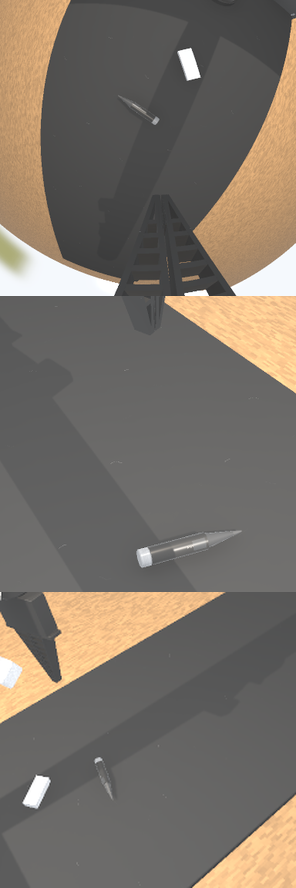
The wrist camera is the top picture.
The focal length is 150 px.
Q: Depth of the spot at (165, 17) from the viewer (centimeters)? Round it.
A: approximately 26 centimeters
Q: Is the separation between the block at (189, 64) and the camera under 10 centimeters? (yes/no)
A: no
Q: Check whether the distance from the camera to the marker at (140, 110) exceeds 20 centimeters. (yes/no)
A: yes
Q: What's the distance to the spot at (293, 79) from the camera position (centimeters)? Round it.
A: approximately 77 centimeters
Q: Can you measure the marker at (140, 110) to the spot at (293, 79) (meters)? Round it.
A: approximately 1.48 meters
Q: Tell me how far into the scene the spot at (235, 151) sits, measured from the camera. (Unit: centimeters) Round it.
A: approximately 39 centimeters
